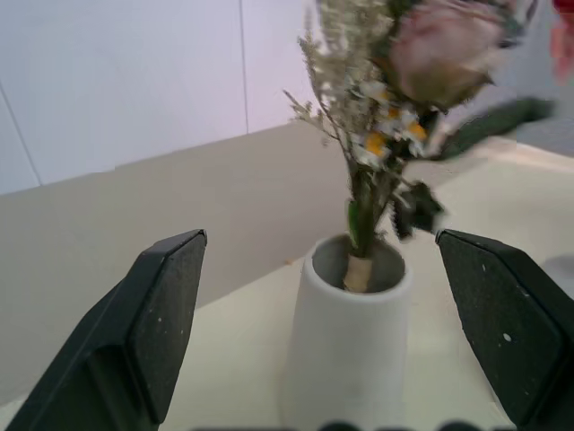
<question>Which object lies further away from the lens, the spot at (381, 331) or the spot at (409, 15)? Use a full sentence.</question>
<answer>Of the pair the spot at (381, 331) and the spot at (409, 15), the one farther out is the spot at (381, 331).</answer>
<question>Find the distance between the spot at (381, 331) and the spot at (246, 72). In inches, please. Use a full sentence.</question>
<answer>The straight-line distance between the spot at (381, 331) and the spot at (246, 72) is 25.1 in.</answer>
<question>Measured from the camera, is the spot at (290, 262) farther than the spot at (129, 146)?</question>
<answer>no</answer>
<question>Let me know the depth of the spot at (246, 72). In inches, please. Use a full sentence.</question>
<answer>The estimated depth of the spot at (246, 72) from the camera is 27.5 in.</answer>
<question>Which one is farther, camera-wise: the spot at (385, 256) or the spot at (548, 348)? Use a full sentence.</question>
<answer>Of the spot at (385, 256) and the spot at (548, 348), the one farther from the camera is the spot at (385, 256).</answer>
